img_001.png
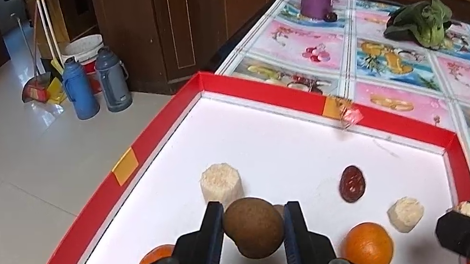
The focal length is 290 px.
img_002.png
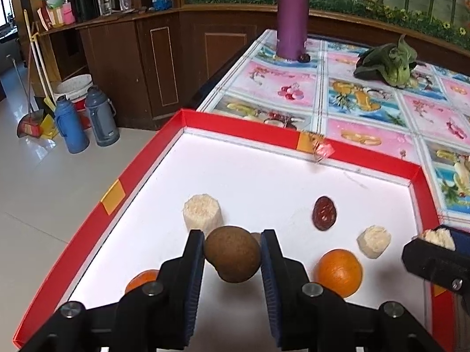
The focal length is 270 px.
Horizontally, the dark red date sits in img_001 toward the right.
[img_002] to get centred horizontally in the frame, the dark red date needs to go left.
